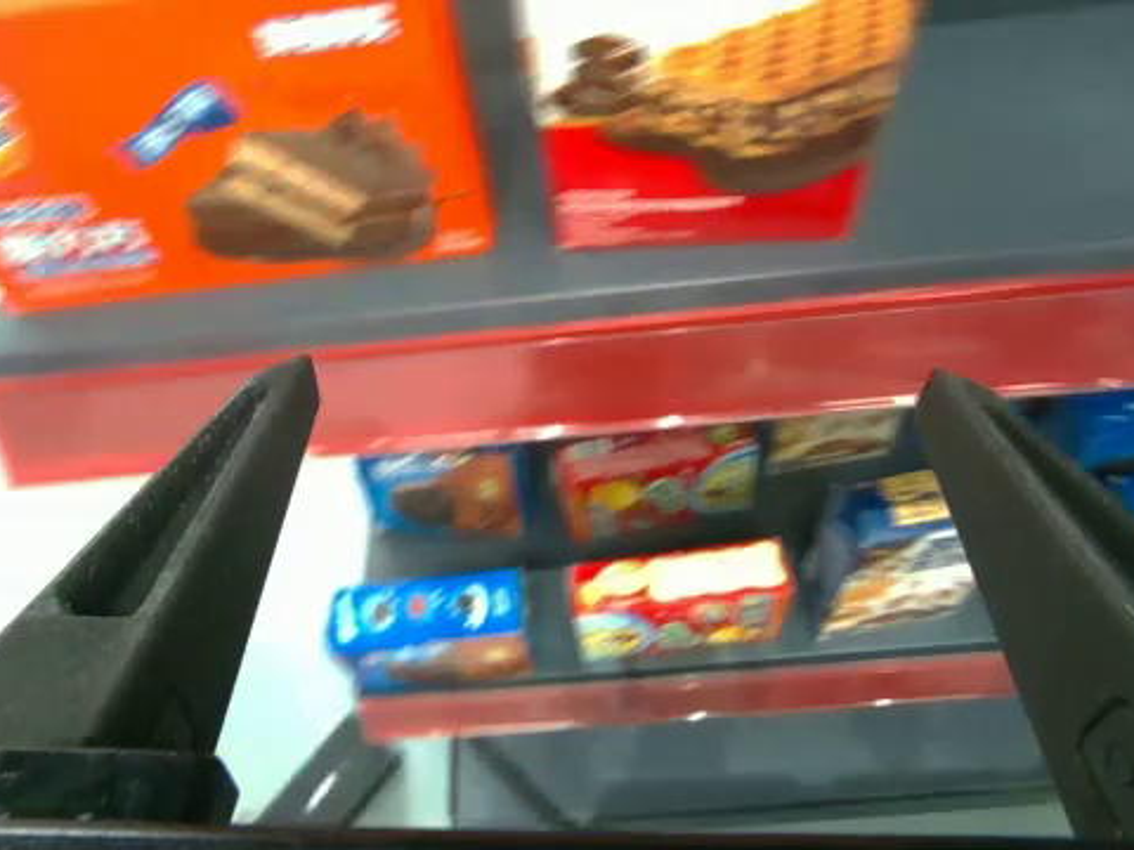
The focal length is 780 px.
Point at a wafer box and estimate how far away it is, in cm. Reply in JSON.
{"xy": [721, 119], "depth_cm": 21.3}
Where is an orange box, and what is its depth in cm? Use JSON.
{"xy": [190, 142], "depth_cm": 21.6}
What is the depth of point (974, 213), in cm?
25.2
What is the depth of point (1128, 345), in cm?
24.7
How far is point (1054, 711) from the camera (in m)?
0.092
